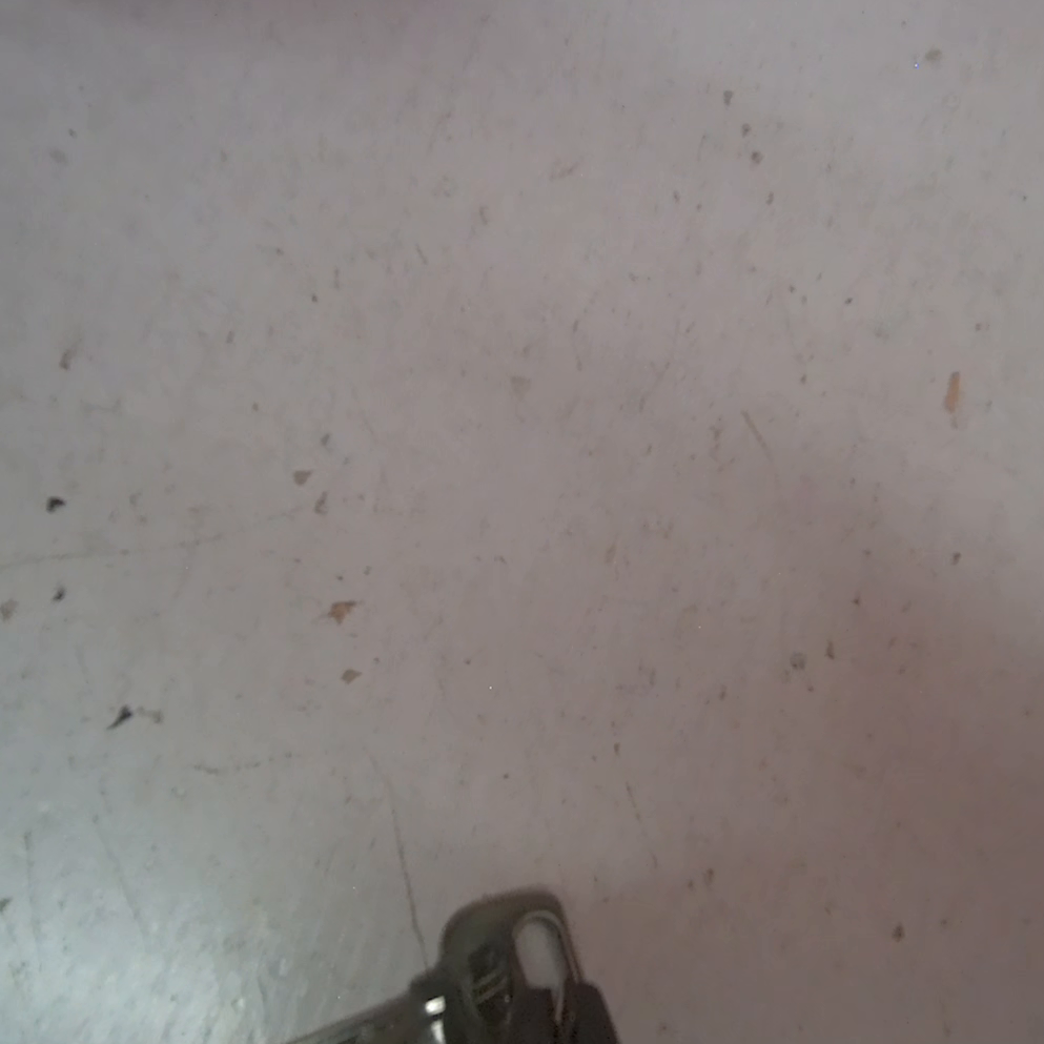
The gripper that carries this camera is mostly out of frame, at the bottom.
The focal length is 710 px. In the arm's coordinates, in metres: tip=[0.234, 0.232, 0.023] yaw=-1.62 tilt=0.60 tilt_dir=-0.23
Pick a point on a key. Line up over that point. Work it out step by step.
Key: at (437, 1025)
Going straight down, the gripper lands at: (529, 984)
Offset right in the picture ≈ -0.014 m
Offset up in the picture ≈ -0.005 m
Picture right, in the arm's axes = (cos(yaw), sin(yaw)) = (cos(-1.62), sin(-1.62)) = (-0.049, -0.999)
Picture up, in the arm's axes = (-sin(yaw), cos(yaw)) = (0.999, -0.049)
Move = offset right · picture right + offset up · picture up = -0.014 · (-0.049, -0.999) + (-0.005) · (0.999, -0.049) = (-0.004, 0.014) m
Goal = tip + move = (0.234, 0.232) + (-0.004, 0.014) = (0.230, 0.246) m
Distance to move = √((-0.004)² + 0.014²) = 0.015 m
Lined up before the move (within 0.02 m)? 0.015 < 0.02, so yes
